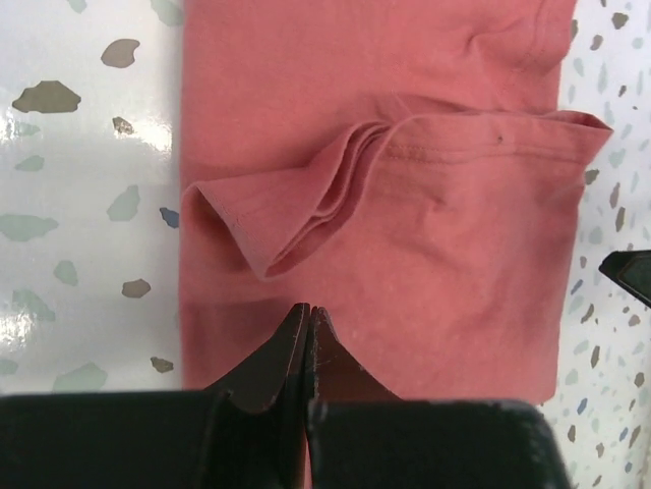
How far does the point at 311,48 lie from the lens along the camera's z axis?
0.165 m

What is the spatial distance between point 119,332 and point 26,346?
30 millimetres

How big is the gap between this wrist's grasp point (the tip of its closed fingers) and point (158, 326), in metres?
0.067

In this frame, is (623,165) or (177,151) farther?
(623,165)

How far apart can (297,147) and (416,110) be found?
0.214 ft

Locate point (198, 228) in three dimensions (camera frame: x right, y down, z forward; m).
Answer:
(-0.048, -0.007, 0.142)

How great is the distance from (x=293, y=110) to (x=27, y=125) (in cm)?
9.4

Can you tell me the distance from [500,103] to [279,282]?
161 mm

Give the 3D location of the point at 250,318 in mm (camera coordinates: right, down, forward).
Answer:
(-34, 29, 165)

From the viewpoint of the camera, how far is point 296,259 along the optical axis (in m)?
0.136

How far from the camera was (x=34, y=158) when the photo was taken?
13.5cm

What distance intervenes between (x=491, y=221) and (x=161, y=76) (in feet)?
0.585

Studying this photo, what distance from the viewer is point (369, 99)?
0.181m

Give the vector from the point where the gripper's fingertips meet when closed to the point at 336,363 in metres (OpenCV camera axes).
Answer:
(0.009, 0.001, -0.059)

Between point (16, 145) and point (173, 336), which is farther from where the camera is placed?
point (173, 336)

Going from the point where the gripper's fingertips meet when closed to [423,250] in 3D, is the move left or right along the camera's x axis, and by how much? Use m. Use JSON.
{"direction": "right", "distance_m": 0.054}

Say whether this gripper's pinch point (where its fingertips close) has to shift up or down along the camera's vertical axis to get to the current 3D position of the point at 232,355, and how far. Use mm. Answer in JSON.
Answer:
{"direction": "down", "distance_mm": 20}

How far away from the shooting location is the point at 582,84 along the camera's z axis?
0.266 meters

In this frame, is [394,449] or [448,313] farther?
[448,313]

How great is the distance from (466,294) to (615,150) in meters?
0.189

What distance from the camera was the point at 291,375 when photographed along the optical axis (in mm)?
82

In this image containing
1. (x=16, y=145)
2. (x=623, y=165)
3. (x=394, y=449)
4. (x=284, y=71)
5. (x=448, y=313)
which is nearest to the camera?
(x=394, y=449)

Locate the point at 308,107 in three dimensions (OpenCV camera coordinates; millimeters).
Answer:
(-10, -59, 167)

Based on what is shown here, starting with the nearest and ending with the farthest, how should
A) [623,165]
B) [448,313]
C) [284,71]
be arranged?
1. [284,71]
2. [448,313]
3. [623,165]

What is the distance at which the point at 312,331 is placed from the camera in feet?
0.368

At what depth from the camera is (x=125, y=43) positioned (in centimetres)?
14.2

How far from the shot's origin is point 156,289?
0.530 feet
